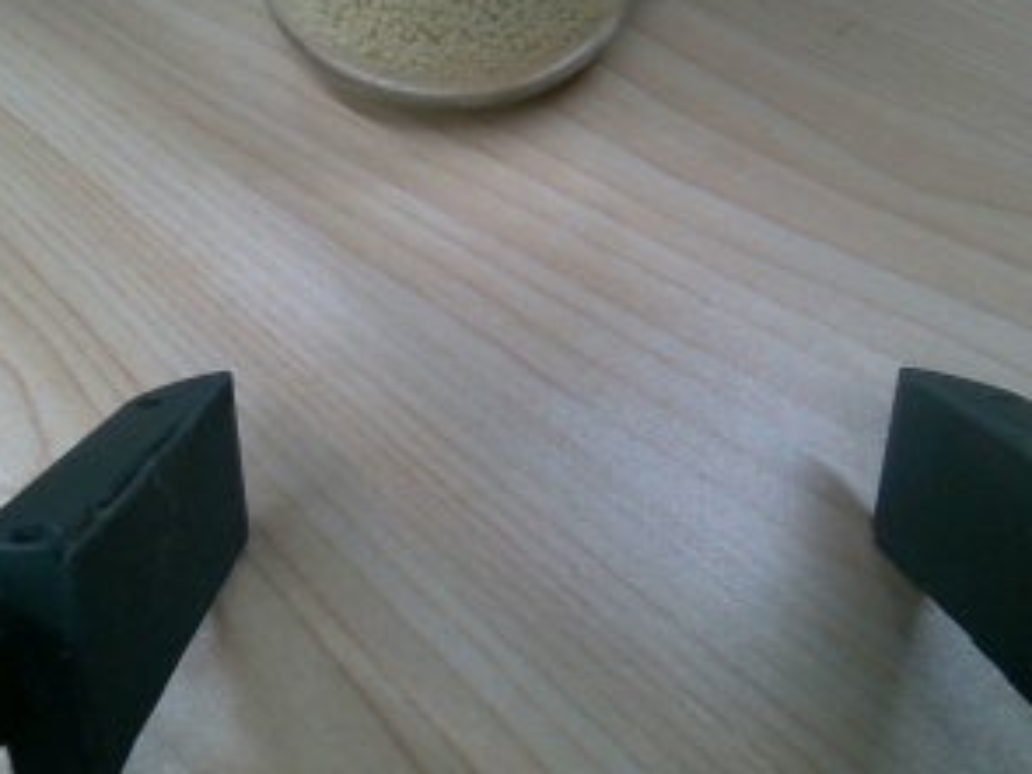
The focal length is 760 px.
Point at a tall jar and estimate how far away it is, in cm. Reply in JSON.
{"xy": [446, 19], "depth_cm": 10.8}
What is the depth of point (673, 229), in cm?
11.5
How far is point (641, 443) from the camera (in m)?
0.099
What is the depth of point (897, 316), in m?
0.108
